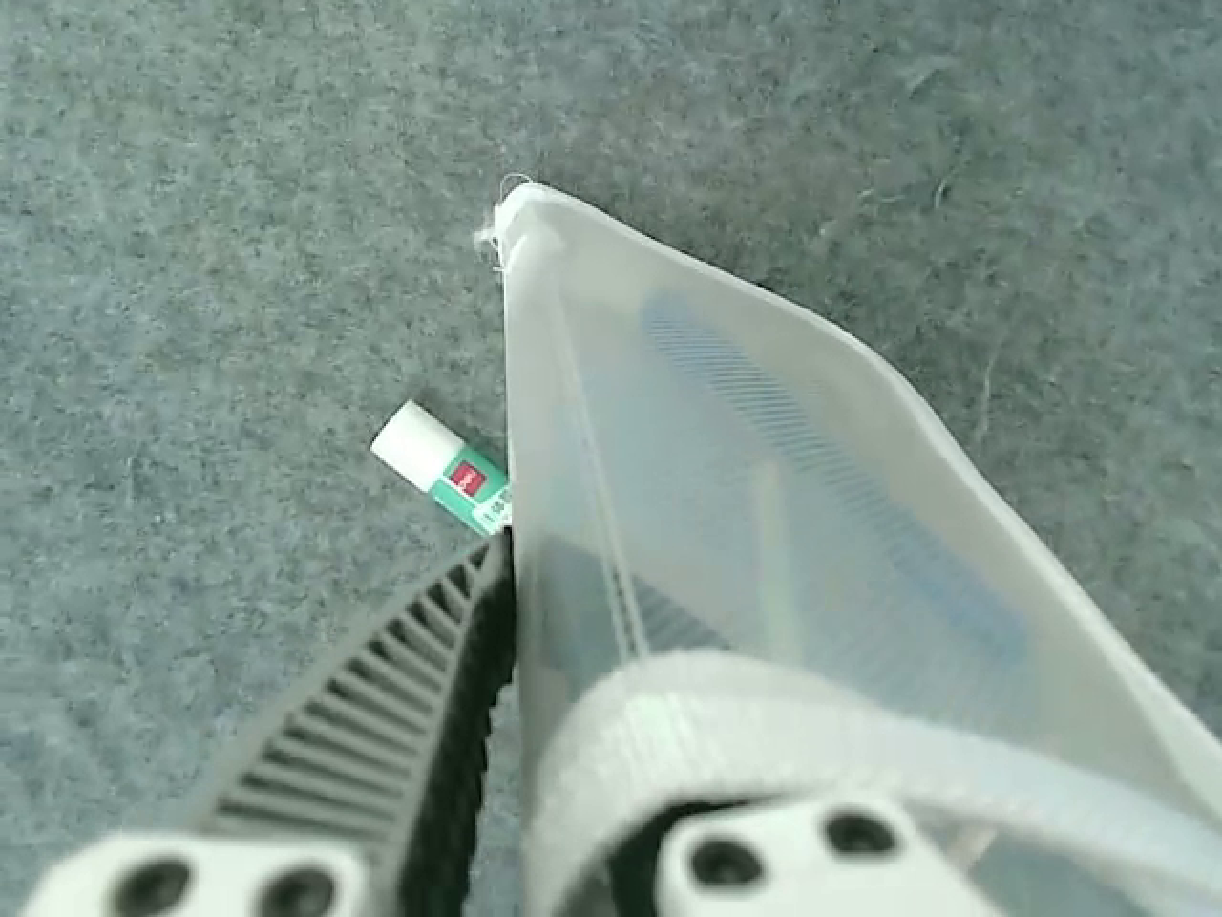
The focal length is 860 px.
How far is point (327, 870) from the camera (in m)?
0.072
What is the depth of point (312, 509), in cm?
26.7
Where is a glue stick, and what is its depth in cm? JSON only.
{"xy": [443, 470], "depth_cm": 25.4}
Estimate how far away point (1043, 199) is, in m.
0.289
